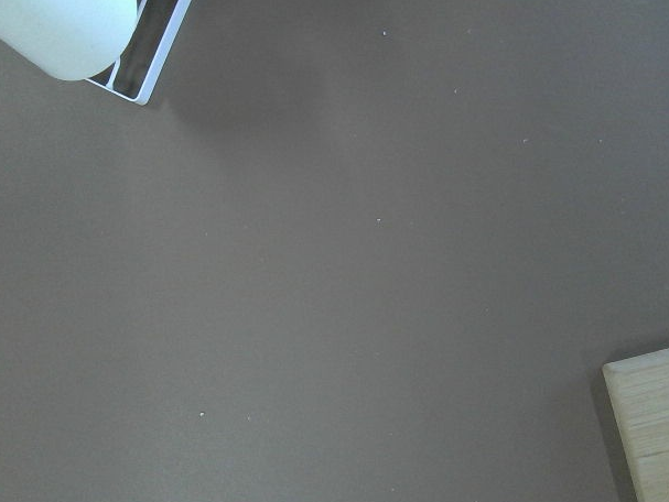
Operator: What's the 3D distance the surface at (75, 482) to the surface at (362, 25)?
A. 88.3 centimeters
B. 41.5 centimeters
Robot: B.
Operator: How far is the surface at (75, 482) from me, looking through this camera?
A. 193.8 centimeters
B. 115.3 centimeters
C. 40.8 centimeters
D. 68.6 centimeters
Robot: C.
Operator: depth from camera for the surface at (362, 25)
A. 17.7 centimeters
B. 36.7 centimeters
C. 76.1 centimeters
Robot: B.
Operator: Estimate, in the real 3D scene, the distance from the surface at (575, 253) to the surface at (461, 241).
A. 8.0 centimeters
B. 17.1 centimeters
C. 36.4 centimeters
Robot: A.
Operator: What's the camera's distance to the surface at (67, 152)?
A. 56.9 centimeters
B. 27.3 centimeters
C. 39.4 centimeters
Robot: C.
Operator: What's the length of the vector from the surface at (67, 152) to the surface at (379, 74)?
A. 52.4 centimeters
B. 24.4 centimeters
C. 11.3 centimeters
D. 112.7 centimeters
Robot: B.
